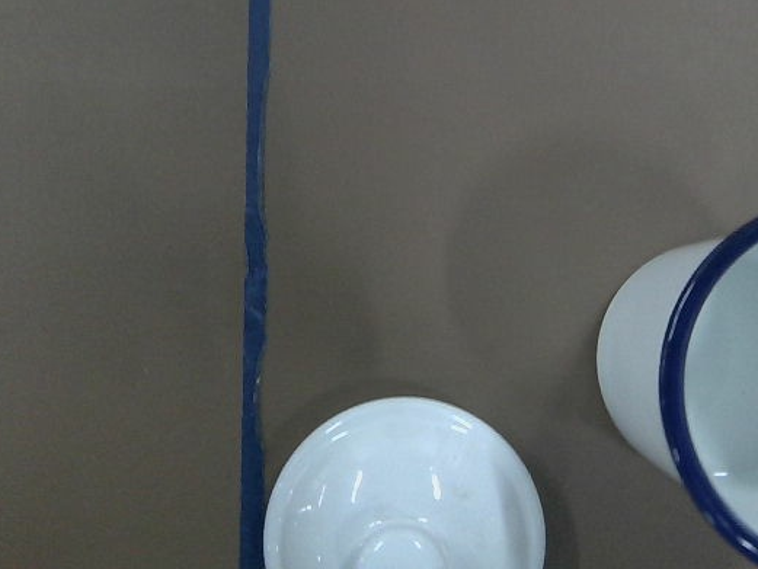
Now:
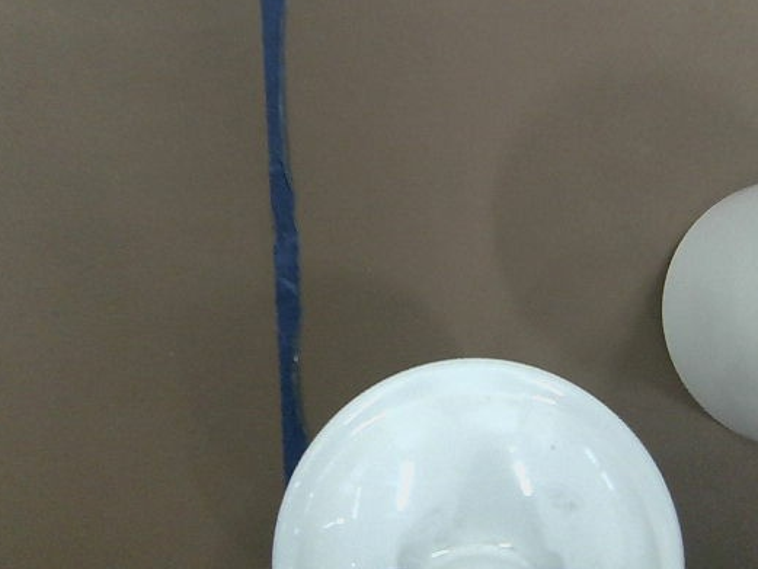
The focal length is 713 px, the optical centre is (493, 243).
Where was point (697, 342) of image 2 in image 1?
[618, 387]
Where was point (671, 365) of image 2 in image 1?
[603, 405]
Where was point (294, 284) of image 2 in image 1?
[261, 314]
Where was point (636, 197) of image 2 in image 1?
[578, 247]
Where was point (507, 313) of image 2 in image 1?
[454, 350]
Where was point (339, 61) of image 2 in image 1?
[313, 113]
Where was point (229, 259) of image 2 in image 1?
[205, 289]
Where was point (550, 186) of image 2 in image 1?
[500, 235]
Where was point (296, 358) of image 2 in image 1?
[258, 380]
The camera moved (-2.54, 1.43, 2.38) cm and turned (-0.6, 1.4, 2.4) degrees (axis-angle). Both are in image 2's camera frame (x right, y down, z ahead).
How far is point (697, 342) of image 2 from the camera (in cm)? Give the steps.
Match in image 1: (618, 387)
Lens distortion: small
Without the rotation = (618, 387) rotated by (0.6, -1.4, -2.4) degrees = (606, 374)
Parallax in x = 606 - 697 = -91 px
Pixels from centre = 606 - 493 = 113 px
Depth = (focal length * move right - pixels from centre * move ahead) / parallax = (713 * (-2.54) - 113 * 2.38) / (-91) = (-1811.02 - 268.94) / (-91) = -2079.96 / (-91) = 22.9 cm
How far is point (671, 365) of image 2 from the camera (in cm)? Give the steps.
Match in image 1: (603, 405)
Lens distortion: small
Without the rotation = (603, 405) rotated by (0.6, -1.4, -2.4) degrees = (591, 392)
Parallax in x = 591 - 671 = -80 px
Pixels from centre = 591 - 493 = 98 px
Depth = (focal length * move right - pixels from centre * move ahead) / parallax = (713 * (-2.54) - 98 * 2.38) / (-80) = (-1811.02 - 233.24) / (-80) = -2044.26 / (-80) = 25.6 cm
